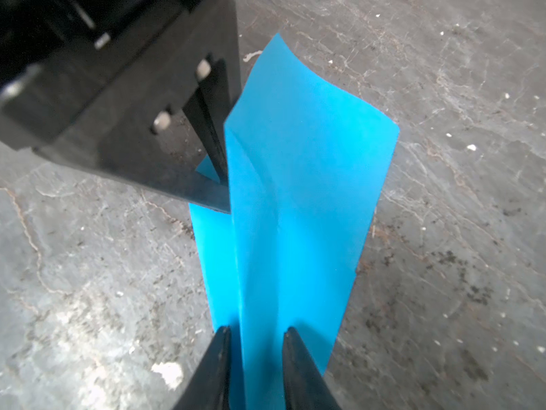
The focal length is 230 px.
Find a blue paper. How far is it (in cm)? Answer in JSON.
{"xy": [286, 231], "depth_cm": 11.8}
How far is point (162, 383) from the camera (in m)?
0.09
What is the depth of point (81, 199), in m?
0.12
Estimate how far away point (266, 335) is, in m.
0.10
